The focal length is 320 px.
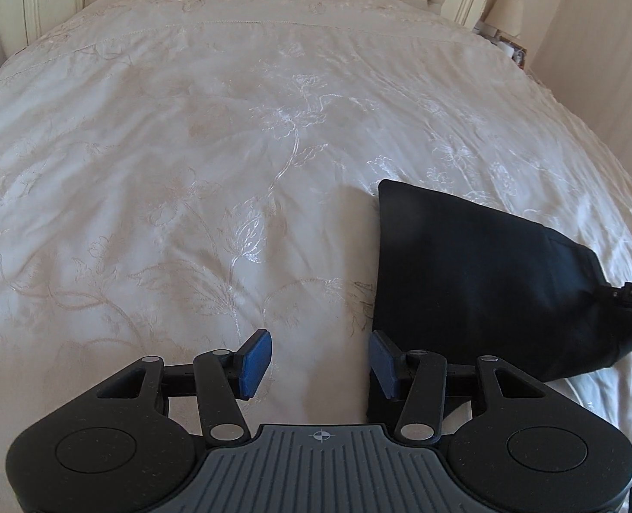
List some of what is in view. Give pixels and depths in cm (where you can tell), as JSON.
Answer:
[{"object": "black pants", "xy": [474, 277], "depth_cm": 25.0}, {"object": "beige wall", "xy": [617, 83]}, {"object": "cream embroidered bedspread", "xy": [237, 169], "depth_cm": 27.8}, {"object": "lamp", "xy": [505, 14]}]

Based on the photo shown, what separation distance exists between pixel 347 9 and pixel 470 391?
79.4 cm

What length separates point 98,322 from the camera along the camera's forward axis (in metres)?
0.18

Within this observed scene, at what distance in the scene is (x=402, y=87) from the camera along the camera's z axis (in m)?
0.48

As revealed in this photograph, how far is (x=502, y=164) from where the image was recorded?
40.2 centimetres

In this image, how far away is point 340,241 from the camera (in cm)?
25.4

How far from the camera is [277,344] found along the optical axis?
0.640ft

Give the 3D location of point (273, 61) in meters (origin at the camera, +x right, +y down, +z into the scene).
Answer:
(-0.068, -0.308, 0.439)

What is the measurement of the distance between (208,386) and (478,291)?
0.763ft

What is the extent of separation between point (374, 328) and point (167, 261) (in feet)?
0.50

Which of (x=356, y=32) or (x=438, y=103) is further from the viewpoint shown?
(x=356, y=32)

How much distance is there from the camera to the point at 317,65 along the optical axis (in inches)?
18.37

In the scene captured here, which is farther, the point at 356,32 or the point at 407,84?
the point at 356,32

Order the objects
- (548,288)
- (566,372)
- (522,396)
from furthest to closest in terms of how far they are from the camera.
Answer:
(548,288) → (566,372) → (522,396)

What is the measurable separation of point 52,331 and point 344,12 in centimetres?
77.8

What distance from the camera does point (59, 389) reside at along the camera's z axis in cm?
14.3

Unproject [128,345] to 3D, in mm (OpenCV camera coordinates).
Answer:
(-119, 56, 174)

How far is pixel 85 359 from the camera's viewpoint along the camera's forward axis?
16.0 centimetres
